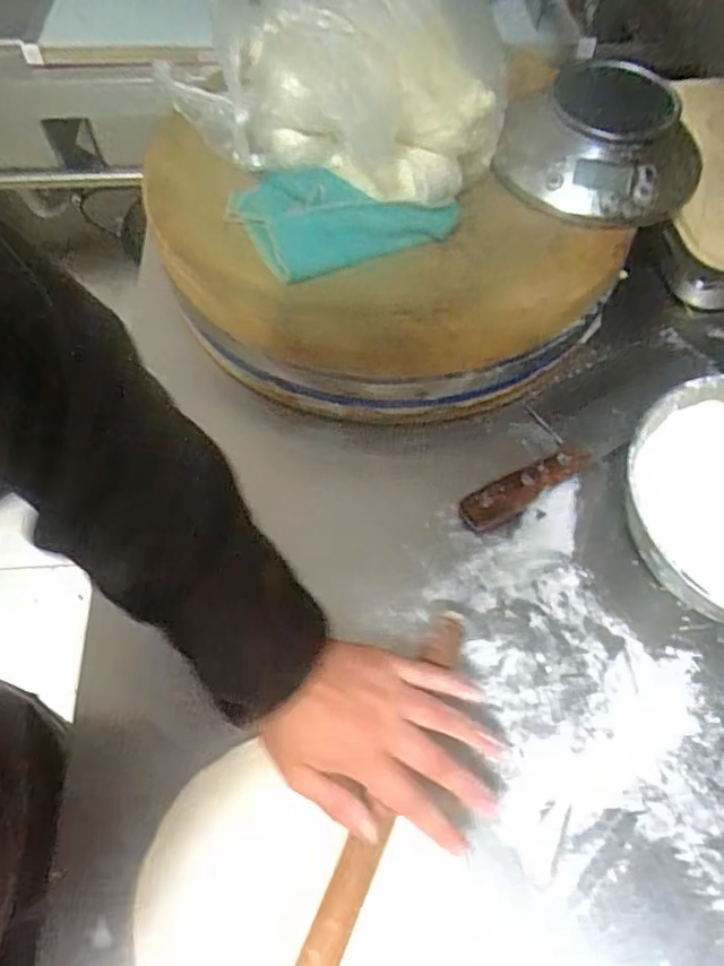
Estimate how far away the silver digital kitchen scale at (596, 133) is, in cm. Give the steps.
Endpoints: (492, 159), (701, 159)
Actual size ≈ 18.5 cm
Size in pixels = 701 − 492 = 209 px
Focal length ≈ 640 px
Distance = focal length × actual size ÷ size in pixels = 640 × 18.5 ÷ 209 = 56.7 cm
